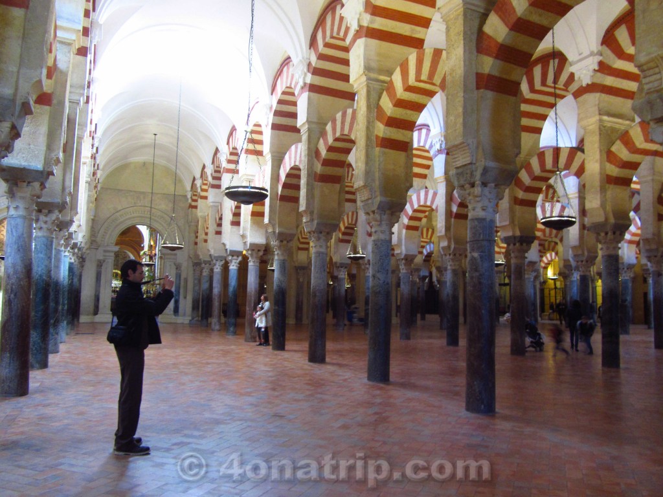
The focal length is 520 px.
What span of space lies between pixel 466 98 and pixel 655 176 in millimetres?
8260

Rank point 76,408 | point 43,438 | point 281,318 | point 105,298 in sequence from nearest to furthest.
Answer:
point 43,438 < point 76,408 < point 281,318 < point 105,298

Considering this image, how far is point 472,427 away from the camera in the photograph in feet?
12.6

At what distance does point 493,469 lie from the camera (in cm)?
292

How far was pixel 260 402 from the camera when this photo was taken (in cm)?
462

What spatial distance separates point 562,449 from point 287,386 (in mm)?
2945

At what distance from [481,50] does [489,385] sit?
293 centimetres

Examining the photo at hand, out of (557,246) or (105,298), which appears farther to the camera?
(557,246)

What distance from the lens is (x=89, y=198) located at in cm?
1370

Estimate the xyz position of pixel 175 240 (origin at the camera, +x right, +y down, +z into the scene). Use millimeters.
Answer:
(-6002, -311, 20125)

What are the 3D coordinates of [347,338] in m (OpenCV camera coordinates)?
(0.38, 2.12, 12.42)

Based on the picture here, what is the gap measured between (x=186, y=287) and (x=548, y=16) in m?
17.3

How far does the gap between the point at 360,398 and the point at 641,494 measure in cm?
264

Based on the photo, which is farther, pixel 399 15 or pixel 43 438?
pixel 399 15

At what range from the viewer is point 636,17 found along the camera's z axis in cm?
319

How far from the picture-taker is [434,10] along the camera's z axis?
6172 millimetres

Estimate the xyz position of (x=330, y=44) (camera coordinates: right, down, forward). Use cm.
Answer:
(-1, -314, 809)

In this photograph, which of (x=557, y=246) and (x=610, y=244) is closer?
(x=610, y=244)

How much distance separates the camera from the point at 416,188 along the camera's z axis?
1320 cm

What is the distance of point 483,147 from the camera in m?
4.55

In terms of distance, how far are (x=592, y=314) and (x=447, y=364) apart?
786 centimetres

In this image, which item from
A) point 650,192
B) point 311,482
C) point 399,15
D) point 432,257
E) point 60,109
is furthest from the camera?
point 432,257

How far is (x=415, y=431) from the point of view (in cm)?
372
